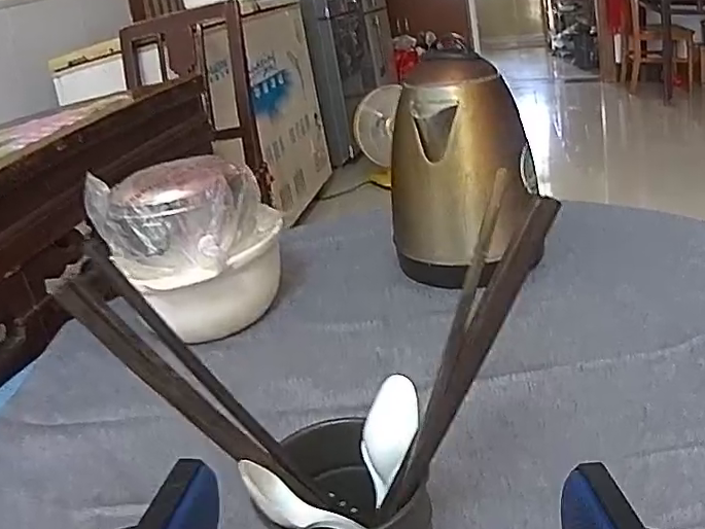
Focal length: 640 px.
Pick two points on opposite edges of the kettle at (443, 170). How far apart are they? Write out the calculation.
Physical size ≈ 13.2 cm
Endpoints: (391, 170), (533, 170)
Size in pixels = 533 - 391 = 142 px
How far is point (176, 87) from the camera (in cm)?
89.6
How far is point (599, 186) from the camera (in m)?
2.36
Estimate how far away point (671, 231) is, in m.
0.64
